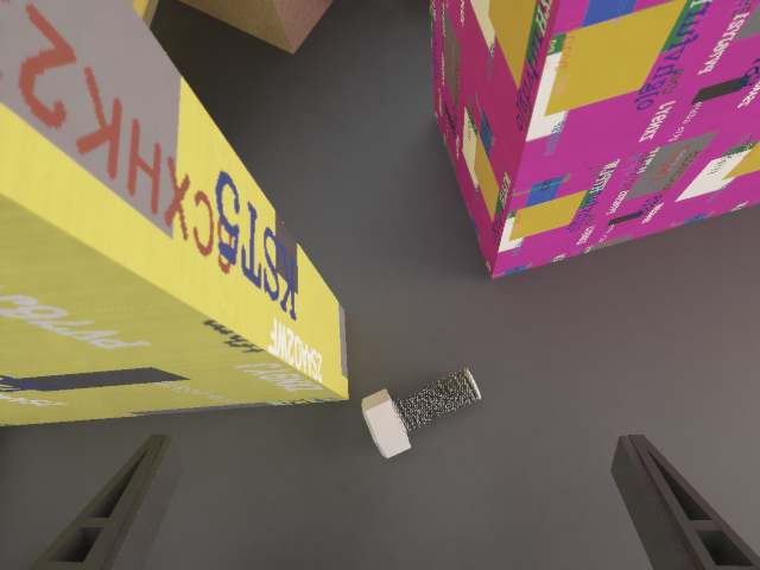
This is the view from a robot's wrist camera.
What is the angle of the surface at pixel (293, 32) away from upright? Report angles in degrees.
0 degrees
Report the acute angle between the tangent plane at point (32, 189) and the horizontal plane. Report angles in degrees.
90 degrees
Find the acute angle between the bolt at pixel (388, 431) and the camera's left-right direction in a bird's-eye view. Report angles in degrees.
24 degrees
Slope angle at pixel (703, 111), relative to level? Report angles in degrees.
90 degrees
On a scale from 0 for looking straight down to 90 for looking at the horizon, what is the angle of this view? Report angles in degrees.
18 degrees
